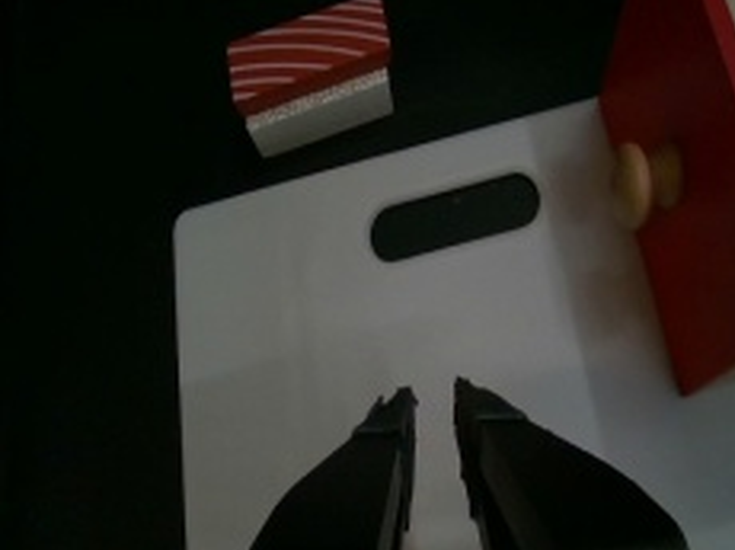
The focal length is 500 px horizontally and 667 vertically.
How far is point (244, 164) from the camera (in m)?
0.260
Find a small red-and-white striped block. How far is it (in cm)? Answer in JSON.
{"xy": [311, 68], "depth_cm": 23.2}
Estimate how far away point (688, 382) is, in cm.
20.4
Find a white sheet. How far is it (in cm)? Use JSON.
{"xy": [305, 356], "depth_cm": 23.1}
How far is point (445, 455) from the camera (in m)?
0.215
